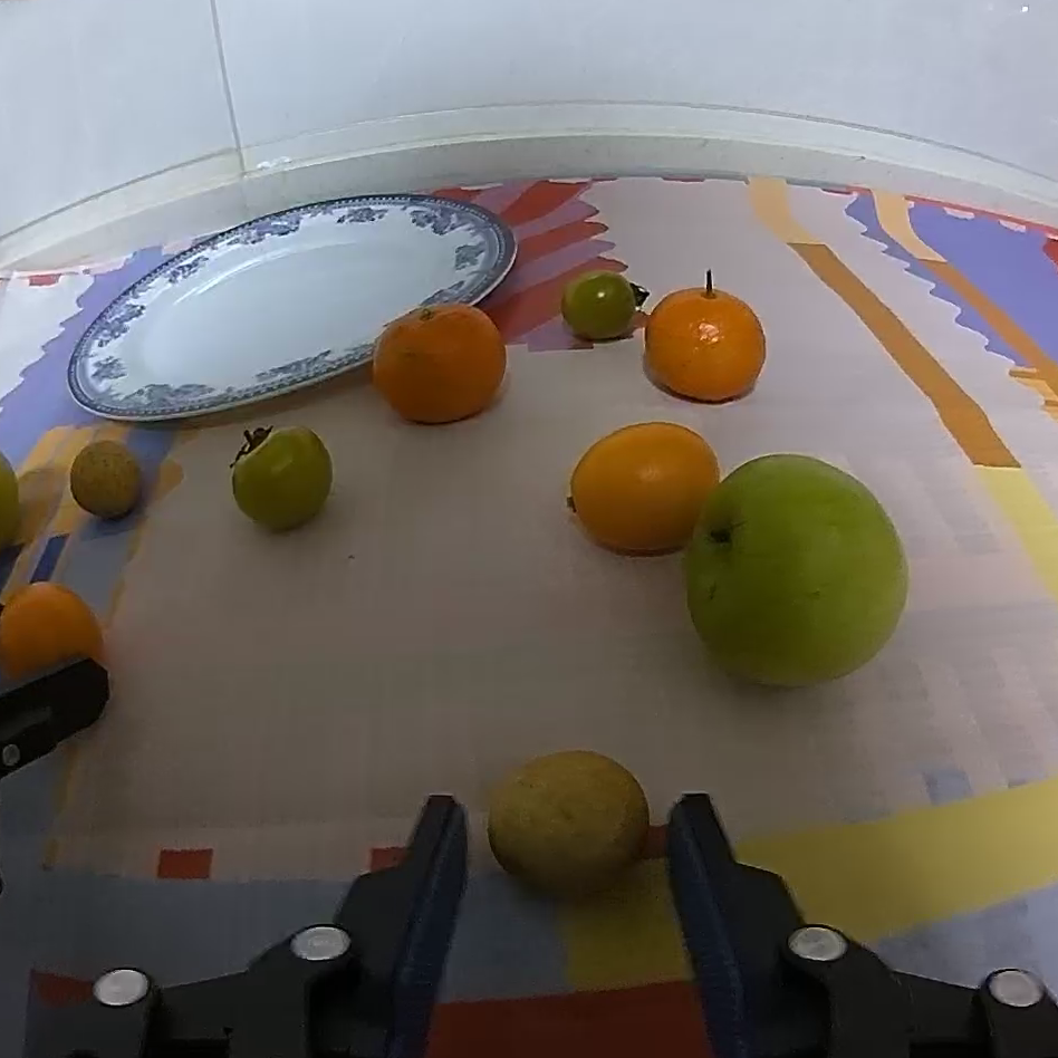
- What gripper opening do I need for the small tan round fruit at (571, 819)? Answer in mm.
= 27
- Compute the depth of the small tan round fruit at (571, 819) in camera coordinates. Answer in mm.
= 110
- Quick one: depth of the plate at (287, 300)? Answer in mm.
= 271
